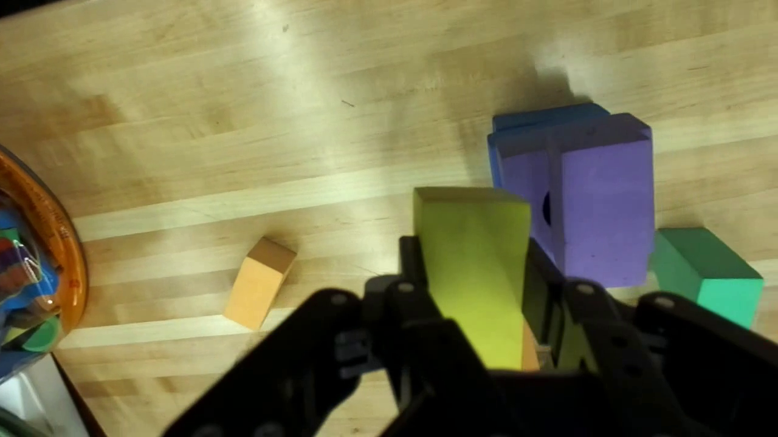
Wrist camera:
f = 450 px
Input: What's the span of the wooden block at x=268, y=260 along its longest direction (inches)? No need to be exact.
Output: 3 in.
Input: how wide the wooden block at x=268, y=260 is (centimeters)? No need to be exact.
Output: 4 cm.
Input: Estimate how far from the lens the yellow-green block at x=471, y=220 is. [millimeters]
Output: 152 mm.
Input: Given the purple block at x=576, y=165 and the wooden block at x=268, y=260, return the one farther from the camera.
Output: The wooden block.
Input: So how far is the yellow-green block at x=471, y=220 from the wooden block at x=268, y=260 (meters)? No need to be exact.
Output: 0.28 m.
